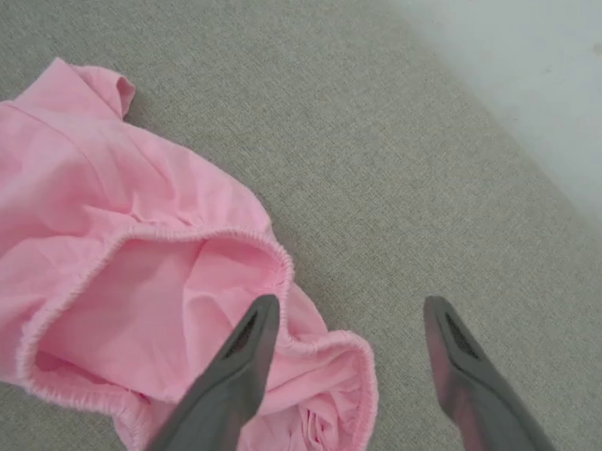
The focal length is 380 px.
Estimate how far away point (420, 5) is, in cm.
42.2
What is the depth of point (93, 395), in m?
0.161
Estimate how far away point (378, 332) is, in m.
0.226
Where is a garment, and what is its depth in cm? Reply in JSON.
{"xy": [54, 236], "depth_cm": 16.1}
